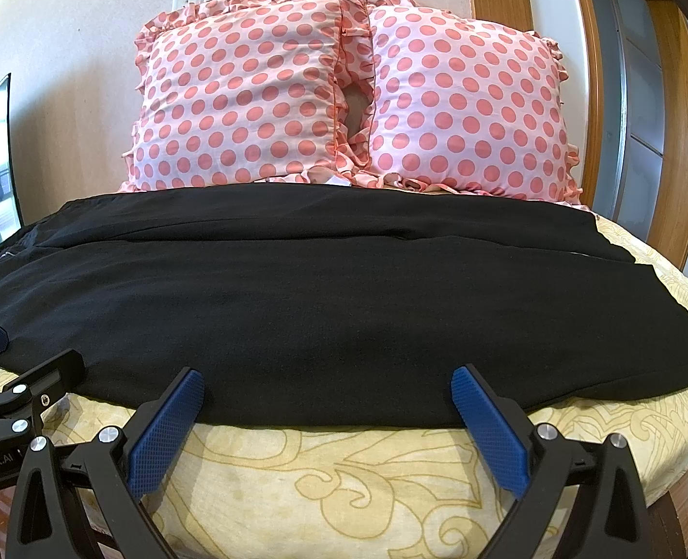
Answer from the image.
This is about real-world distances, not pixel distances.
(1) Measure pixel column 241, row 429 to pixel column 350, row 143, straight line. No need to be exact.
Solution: 53 cm
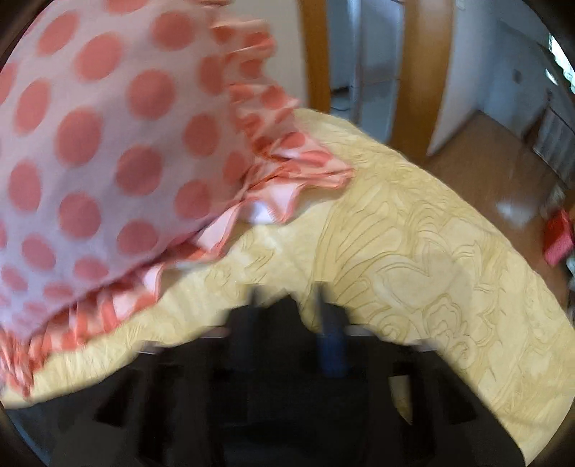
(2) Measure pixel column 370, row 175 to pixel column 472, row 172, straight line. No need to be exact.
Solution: 131 cm
